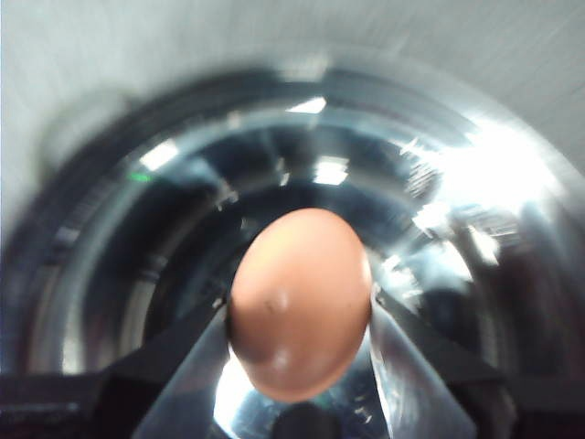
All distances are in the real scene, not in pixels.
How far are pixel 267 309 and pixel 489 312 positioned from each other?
12.2 cm

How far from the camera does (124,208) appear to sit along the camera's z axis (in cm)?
19.8

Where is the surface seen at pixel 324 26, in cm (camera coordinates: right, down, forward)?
(2.0, -15.5, 33.6)

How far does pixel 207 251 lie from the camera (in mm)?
226

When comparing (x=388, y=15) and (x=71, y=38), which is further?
(x=71, y=38)

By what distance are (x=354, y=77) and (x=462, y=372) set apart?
0.134 meters

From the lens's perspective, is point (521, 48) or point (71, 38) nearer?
point (521, 48)

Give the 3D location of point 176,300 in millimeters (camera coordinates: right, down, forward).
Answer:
(-65, 44, 220)

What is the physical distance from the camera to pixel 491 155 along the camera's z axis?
16.7cm

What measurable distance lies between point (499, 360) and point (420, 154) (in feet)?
0.316

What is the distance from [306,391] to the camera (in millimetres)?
110

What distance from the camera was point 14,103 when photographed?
0.356 m

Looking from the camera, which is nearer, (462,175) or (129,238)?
(462,175)

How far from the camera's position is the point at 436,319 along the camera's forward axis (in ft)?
0.669

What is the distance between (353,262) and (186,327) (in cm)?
4.9

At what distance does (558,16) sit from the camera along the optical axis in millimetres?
309

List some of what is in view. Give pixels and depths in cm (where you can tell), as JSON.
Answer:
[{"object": "egg", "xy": [300, 302], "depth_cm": 10.7}, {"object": "pot", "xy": [457, 209]}]

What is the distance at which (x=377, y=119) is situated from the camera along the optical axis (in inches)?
7.07
